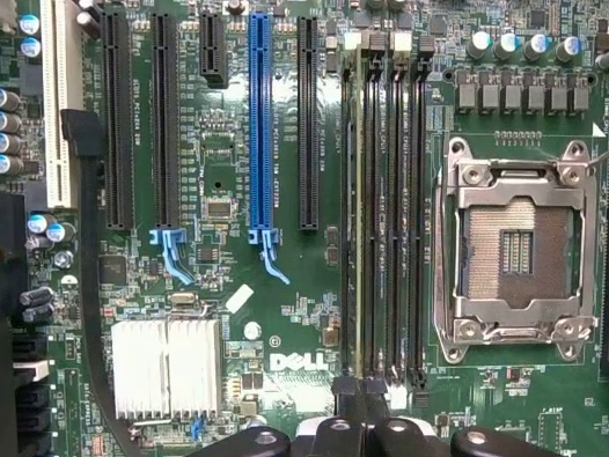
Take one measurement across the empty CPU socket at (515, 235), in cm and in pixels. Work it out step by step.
Physical size ≈ 8.4 cm
Opposite edges: (515, 160), (515, 344)
Apparent size = 344 − 160 = 184 px
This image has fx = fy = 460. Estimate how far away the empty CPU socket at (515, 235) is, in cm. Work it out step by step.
Distance from the camera = focal length × physical size ÷ apparent size = 460 × 8.4 ÷ 184 = 21.0 cm
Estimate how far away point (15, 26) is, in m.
0.193
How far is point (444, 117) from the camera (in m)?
0.206
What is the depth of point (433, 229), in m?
0.208
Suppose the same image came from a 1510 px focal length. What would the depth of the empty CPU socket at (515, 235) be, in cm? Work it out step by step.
Distance from the camera = focal length × physical size ÷ apparent size = 1510 × 8.4 ÷ 184 = 68.9 cm
